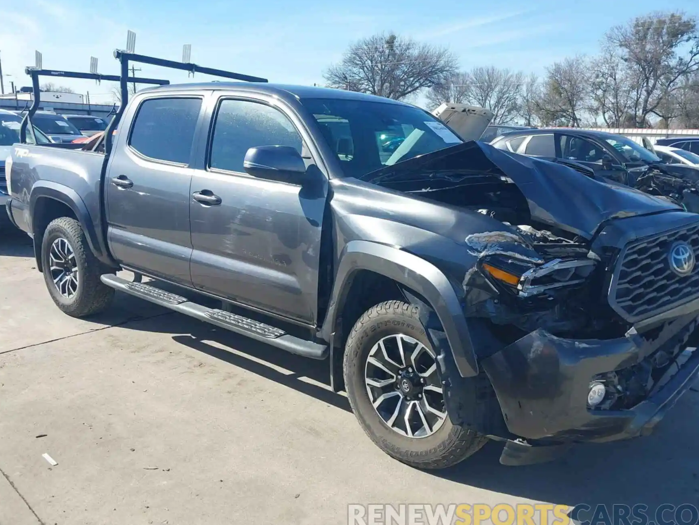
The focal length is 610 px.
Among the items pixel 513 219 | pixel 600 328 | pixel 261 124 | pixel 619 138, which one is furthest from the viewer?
pixel 619 138

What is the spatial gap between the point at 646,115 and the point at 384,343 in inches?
2037

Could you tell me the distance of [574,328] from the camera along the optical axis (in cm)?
280

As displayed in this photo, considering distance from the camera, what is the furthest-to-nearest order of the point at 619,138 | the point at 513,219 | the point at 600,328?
the point at 619,138 > the point at 513,219 > the point at 600,328

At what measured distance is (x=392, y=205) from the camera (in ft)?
10.6

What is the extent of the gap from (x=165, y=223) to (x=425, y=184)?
2053 mm

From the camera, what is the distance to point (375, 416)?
11.0 ft

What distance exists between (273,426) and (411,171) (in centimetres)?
177

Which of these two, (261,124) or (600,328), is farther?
(261,124)

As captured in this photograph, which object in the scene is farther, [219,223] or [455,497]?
[219,223]

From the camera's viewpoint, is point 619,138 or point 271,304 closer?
point 271,304

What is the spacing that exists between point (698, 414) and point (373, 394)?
217 centimetres

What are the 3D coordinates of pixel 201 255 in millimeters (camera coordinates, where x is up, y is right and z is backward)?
(50, -1052, -4321)

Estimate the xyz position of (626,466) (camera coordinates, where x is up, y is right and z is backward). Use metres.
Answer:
(-1.13, 1.54, -3.35)

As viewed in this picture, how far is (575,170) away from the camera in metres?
3.77

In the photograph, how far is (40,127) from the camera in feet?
46.2

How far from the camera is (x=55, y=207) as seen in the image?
5.81m

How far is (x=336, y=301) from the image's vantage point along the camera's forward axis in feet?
11.3

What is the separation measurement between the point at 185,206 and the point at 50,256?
7.16 ft

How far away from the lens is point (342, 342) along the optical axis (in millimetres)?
3543

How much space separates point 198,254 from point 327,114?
4.45 feet

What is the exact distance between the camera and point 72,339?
16.9 ft

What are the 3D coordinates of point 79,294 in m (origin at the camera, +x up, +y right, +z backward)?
(-0.29, -2.41, -5.45)
